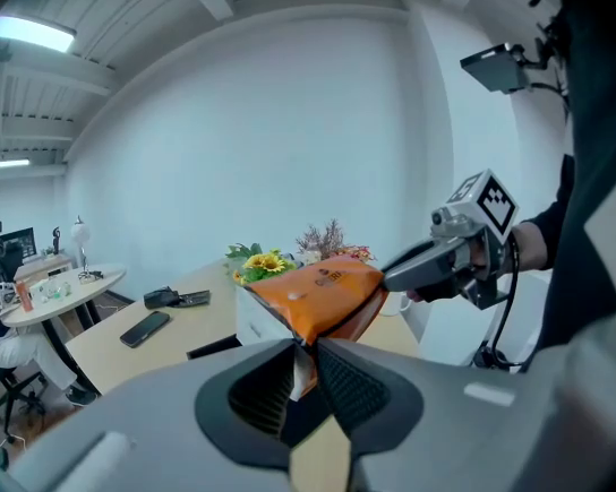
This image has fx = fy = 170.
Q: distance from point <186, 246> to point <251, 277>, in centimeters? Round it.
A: 108 cm.
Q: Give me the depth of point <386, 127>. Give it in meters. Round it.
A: 0.88 m.
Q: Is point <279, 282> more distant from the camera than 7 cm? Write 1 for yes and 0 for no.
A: 1
